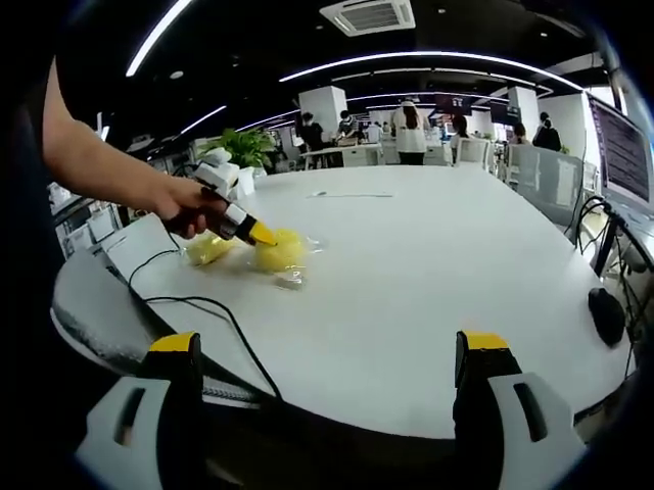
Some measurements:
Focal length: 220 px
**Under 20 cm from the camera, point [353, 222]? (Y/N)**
N

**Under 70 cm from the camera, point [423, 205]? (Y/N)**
Y

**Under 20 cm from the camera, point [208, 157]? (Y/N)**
N

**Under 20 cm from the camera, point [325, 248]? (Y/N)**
N

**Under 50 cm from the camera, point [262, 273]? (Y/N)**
Y

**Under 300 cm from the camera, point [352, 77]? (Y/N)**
N

